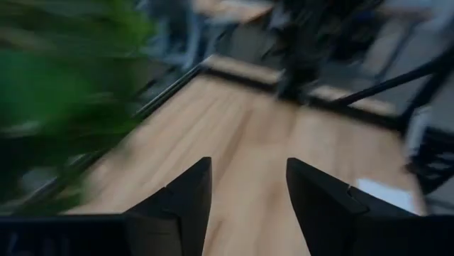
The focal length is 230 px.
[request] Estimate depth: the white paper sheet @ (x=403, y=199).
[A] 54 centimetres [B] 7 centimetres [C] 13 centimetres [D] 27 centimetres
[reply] [A] 54 centimetres
